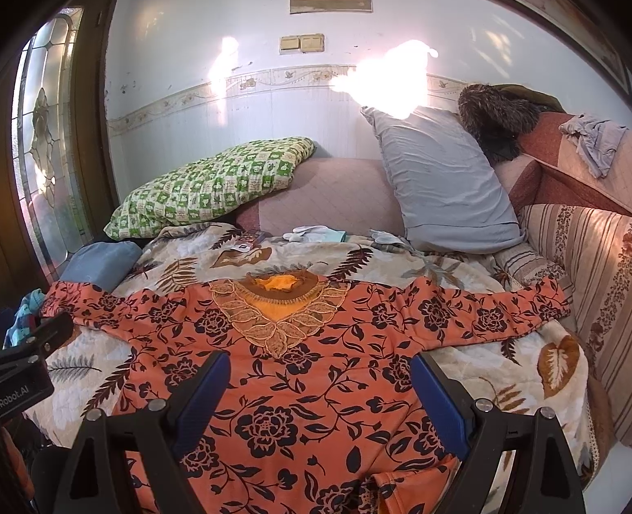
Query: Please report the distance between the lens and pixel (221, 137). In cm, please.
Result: It's 95.4cm away.
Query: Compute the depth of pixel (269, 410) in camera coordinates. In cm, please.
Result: Depth: 26.9cm.
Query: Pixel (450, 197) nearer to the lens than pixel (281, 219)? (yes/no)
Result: Yes
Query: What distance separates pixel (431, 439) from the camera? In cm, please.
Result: It's about 21.8cm away.
